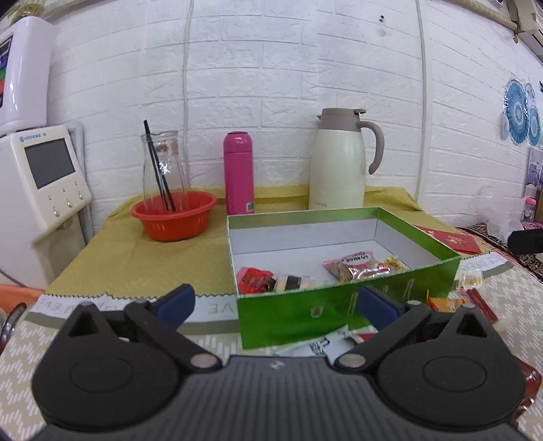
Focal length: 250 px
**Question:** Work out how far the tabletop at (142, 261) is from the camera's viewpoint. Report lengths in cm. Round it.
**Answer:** Around 38 cm.

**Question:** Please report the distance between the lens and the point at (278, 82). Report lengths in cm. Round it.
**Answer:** Around 54 cm.

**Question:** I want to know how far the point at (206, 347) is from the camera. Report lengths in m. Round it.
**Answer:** Around 0.23 m.

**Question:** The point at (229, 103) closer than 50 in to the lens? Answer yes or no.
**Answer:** Yes.

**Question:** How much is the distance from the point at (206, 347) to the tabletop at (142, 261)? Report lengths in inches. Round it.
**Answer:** Around 9 in.

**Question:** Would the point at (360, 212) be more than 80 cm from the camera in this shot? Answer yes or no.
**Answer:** No.

